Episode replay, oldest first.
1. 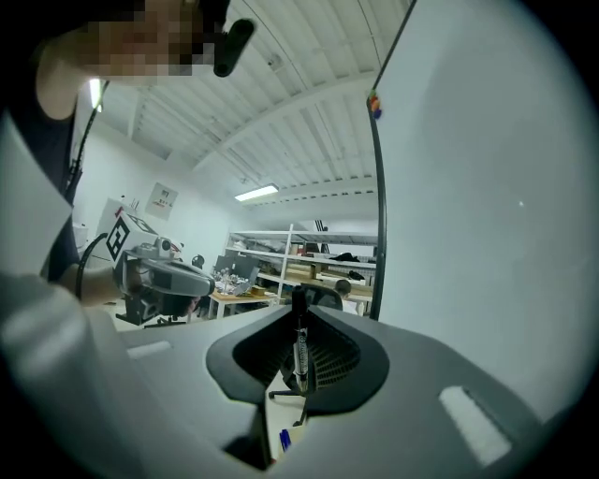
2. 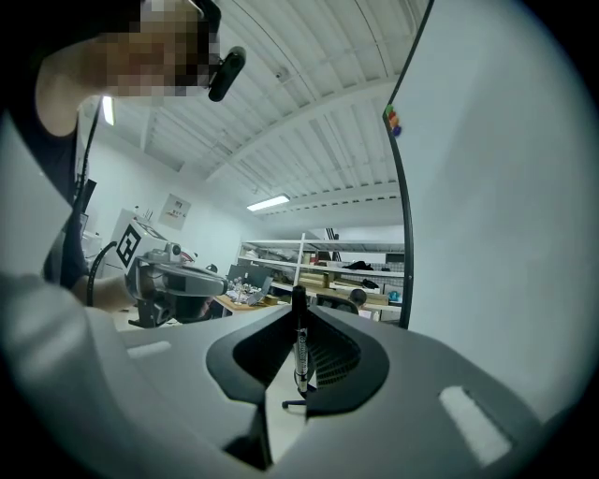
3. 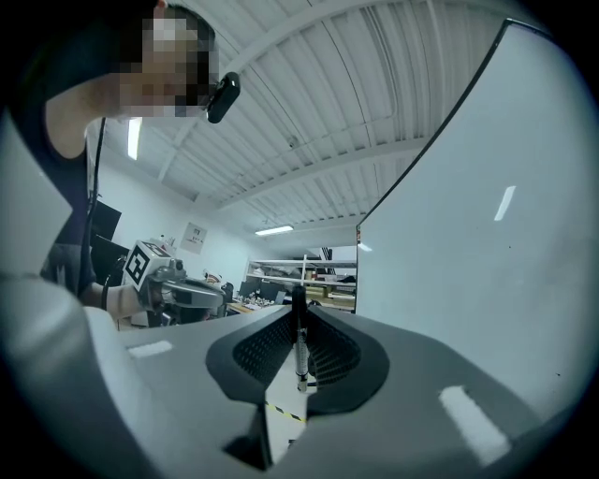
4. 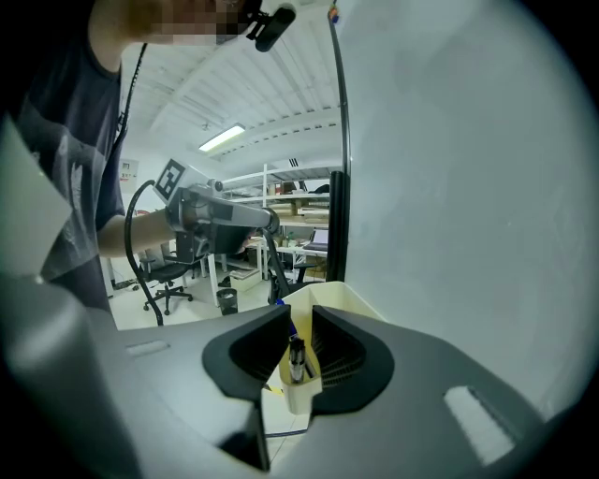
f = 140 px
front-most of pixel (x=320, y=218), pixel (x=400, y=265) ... pixel (x=400, y=265)
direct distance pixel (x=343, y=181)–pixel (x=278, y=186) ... 2.11 m
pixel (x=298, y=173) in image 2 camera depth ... 2.24 m
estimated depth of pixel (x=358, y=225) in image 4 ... 0.18 m
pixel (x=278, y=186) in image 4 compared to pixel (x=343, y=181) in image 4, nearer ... pixel (x=343, y=181) in image 4
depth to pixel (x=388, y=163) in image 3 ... 1.55 m
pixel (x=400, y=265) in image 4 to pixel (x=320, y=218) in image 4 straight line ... 1.76 m
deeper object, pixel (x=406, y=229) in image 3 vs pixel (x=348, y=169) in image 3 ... pixel (x=348, y=169) in image 3
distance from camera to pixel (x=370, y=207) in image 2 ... 2.51 m
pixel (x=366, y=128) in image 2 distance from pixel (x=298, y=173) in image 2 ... 1.26 m
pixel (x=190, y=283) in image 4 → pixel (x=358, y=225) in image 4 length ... 2.67 m
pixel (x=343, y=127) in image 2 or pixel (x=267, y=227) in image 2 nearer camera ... pixel (x=343, y=127) in image 2
